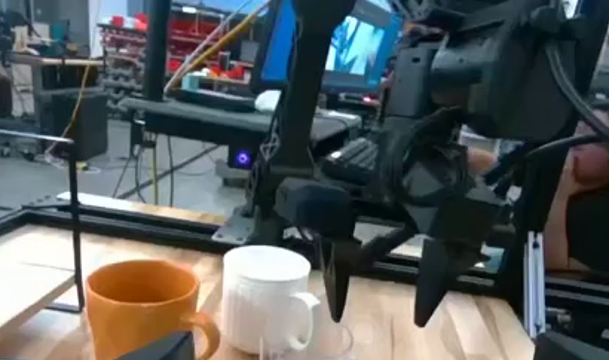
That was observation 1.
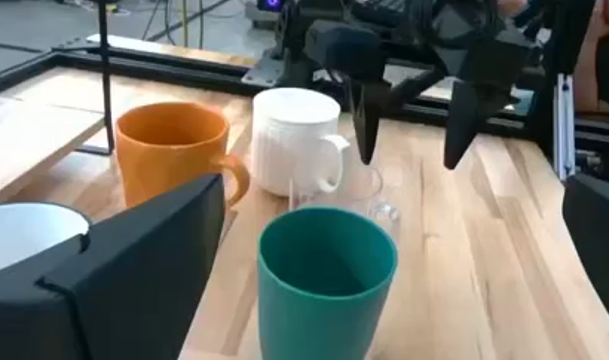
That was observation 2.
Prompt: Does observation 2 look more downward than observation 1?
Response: Yes

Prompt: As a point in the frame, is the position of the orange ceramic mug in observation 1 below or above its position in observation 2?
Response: Below

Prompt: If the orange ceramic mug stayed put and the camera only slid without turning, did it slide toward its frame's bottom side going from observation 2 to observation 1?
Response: No

